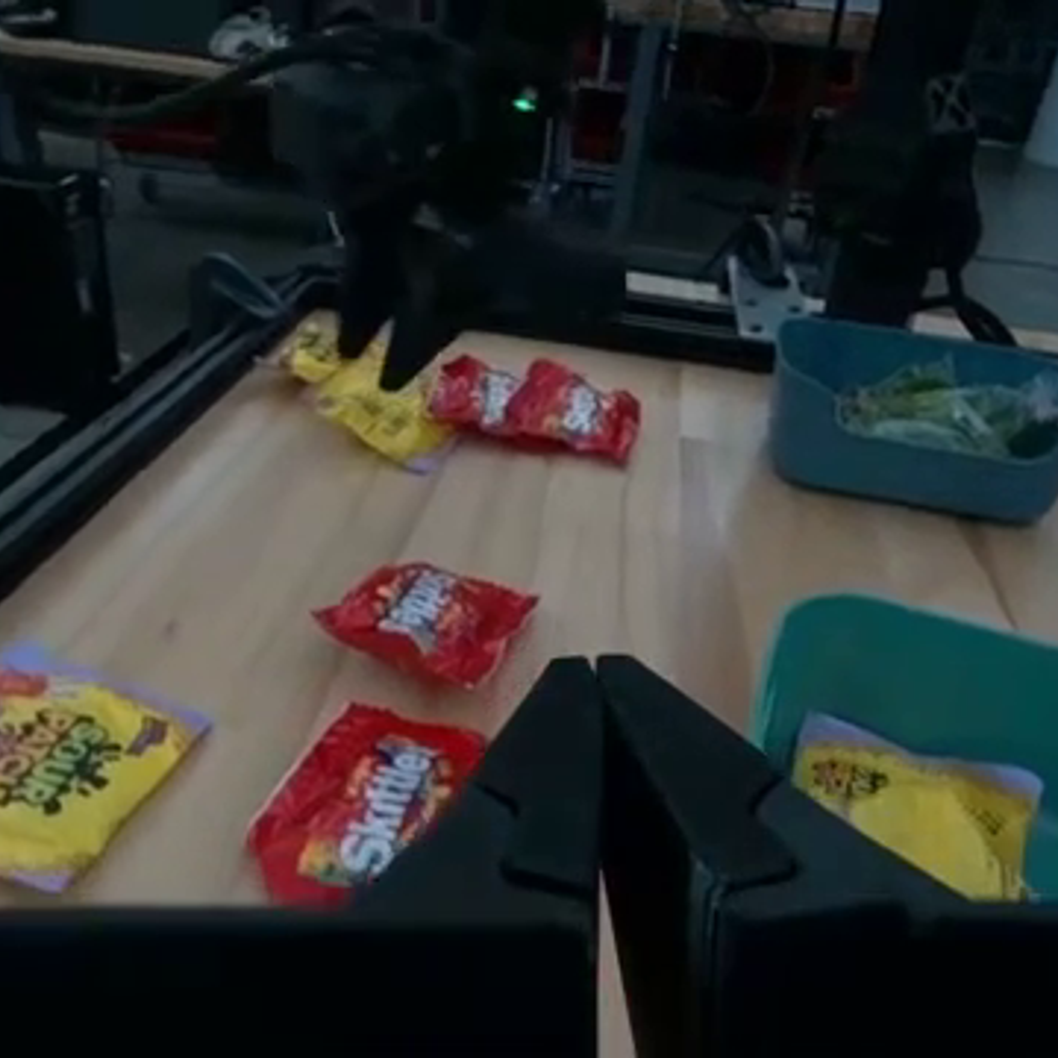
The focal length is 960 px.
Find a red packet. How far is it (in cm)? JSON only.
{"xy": [430, 618], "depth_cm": 33.0}
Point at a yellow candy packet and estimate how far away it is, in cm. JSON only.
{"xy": [45, 750], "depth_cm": 27.5}
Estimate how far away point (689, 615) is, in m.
0.380
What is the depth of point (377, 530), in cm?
41.3
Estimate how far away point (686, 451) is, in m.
0.506
